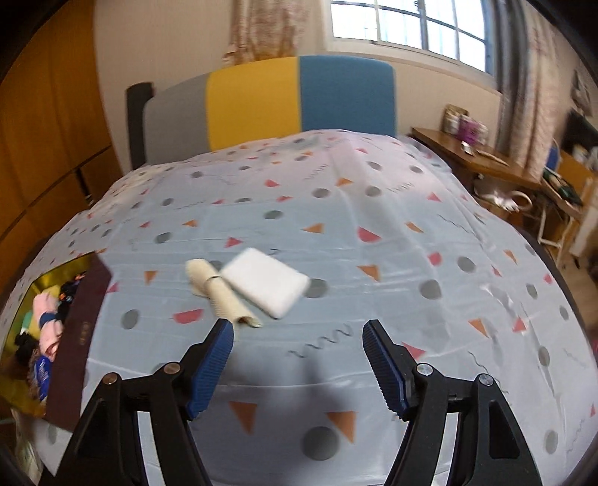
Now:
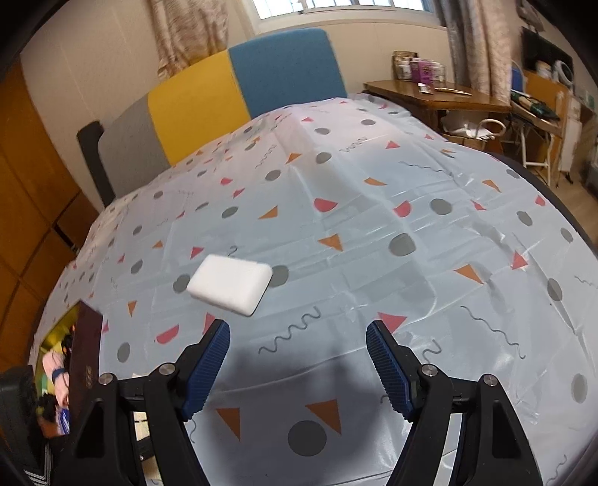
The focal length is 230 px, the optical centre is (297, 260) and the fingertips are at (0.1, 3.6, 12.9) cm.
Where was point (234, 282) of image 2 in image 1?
[271, 282]
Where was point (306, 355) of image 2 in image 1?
[333, 366]
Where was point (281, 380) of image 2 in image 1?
[305, 385]
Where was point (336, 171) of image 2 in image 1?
[383, 207]
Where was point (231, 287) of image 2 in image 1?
[268, 286]
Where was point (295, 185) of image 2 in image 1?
[342, 209]
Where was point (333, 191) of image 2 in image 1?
[378, 225]
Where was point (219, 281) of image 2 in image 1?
[256, 277]
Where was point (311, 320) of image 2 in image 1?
[342, 336]
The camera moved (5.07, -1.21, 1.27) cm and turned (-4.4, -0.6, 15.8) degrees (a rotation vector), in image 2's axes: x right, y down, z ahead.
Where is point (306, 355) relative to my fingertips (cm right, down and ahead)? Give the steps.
Same point in image 1: (333, 366)
Lens distortion: too large to triangulate
Depth ≈ 18.8 cm
Right of the camera ≈ 0.8 cm
Down from the camera ≈ 8.2 cm
From the fingertips = (right, down, depth) − fingertips = (0.8, 8.2, 18.8) − (0.1, 3.6, 12.9) = (0.7, 4.6, 5.9) cm
Is that point where the fingertips would close? no
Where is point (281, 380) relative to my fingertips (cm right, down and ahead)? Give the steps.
Same point in image 1: (305, 385)
Lens distortion: too large to triangulate
Depth ≈ 17.8 cm
Right of the camera ≈ -1.4 cm
Down from the camera ≈ 10.2 cm
From the fingertips = (right, down, depth) − fingertips = (-1.4, 10.2, 17.8) − (0.1, 3.6, 12.9) = (-1.5, 6.6, 4.9) cm
Is that point where the fingertips would close? no
